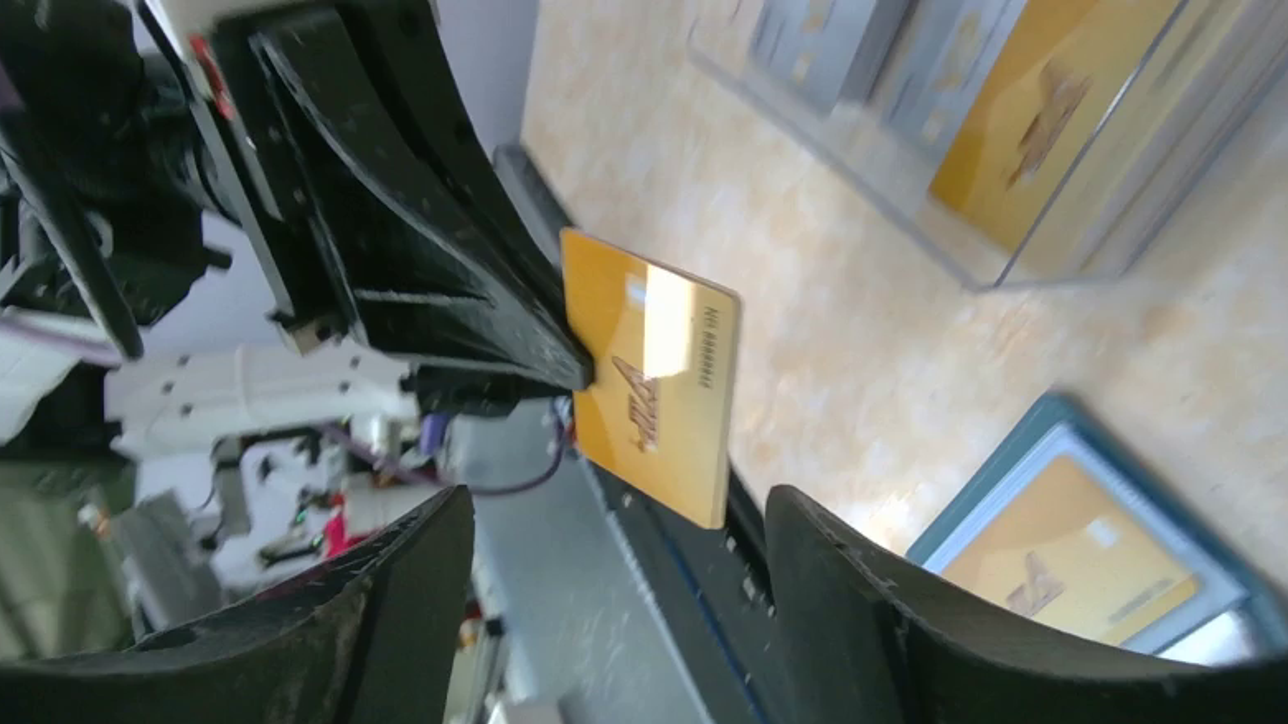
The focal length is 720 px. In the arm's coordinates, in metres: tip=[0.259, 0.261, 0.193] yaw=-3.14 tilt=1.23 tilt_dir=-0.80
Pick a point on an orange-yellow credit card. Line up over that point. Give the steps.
Orange-yellow credit card: at (655, 320)
Spot straight below the gripper: (1095, 436)
Gap right in the picture ~ -0.029 m
Gap up in the picture ~ 0.036 m
Picture right, in the arm's axes = (cos(yaw), sin(yaw)) = (cos(-3.14), sin(-3.14)) = (-1.000, -0.002)
Picture up, in the arm's axes = (-sin(yaw), cos(yaw)) = (0.002, -1.000)
Move = gap right * picture right + gap up * picture up = -0.029 * (-1.000, -0.002) + 0.036 * (0.002, -1.000) = (0.029, -0.036) m
New position = tip + move = (0.259, 0.261) + (0.029, -0.036) = (0.288, 0.225) m
Length of the move = sqrt(0.029**2 + (-0.036)**2) = 0.046 m
Lined up before the move (within 0.02 m)? 0.046 >= 0.02, so no
